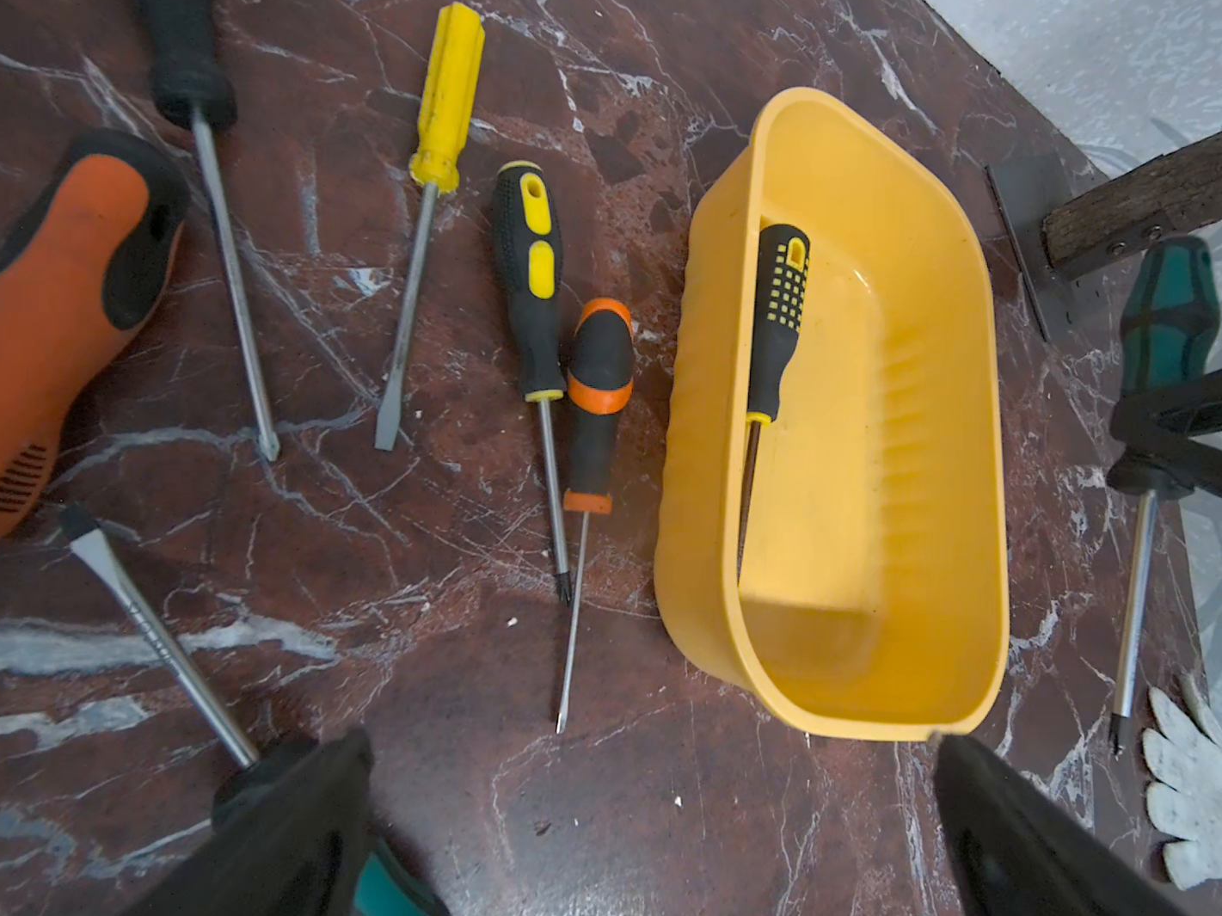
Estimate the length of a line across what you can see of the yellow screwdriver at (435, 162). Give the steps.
Physical span: about 15.9 cm
Edge pixels: (384, 450), (464, 6)
Span in pixels = sqrt((464 - 384)^2 + (450 - 6)^2) = 451 px
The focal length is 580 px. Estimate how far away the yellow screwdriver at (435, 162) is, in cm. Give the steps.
Distance = focal length * physical span / span in pixels = 580 * 15.9 / 451 = 20.4 cm
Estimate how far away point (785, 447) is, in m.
0.293
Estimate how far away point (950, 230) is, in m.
0.308
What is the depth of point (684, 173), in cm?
29.2
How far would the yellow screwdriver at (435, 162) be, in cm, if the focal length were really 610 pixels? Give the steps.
Distance = focal length * physical span / span in pixels = 610 * 15.9 / 451 = 21.5 cm
